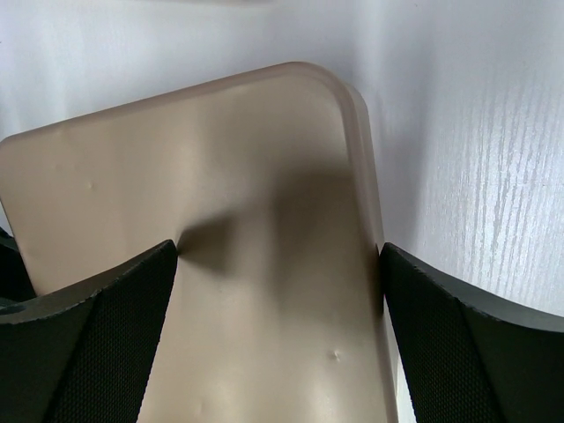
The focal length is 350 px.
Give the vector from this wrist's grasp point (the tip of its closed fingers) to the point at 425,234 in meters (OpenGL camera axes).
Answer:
(0.077, 0.005, -0.032)

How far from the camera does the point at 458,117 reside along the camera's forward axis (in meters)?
0.162

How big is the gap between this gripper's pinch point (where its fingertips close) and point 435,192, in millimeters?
88

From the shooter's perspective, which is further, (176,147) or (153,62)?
(153,62)

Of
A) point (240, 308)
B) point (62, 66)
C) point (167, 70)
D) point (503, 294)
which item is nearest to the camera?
point (240, 308)

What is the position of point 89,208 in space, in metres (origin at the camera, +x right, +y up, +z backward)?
(-0.091, 0.001, -0.161)

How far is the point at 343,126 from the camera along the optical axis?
0.117m

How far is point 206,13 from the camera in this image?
18.8 cm

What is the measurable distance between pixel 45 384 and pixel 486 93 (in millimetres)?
188

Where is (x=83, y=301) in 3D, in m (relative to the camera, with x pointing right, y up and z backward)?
(-0.049, -0.022, -0.084)

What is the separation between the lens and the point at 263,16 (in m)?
0.179

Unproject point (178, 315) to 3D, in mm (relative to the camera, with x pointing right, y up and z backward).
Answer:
(-48, -48, -158)

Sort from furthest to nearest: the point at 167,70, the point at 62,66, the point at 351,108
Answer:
the point at 62,66 > the point at 167,70 > the point at 351,108

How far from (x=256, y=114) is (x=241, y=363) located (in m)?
0.107

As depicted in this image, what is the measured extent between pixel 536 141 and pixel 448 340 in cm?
11.6

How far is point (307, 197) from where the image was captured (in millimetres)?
126

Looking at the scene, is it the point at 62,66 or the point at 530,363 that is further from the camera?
the point at 62,66

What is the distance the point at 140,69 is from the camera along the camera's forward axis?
21.0 cm

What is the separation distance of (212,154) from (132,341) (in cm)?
7.0

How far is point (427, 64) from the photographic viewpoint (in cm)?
16.1

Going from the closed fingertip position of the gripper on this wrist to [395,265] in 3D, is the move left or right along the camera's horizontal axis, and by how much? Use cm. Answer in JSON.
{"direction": "right", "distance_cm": 4.5}

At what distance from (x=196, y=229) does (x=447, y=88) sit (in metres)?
0.132

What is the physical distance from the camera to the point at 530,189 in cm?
16.0

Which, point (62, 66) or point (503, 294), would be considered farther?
point (62, 66)

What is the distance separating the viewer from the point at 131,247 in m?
0.157

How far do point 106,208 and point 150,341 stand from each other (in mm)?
67

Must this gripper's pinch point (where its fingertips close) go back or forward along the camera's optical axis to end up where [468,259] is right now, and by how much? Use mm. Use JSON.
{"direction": "forward", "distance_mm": 28}
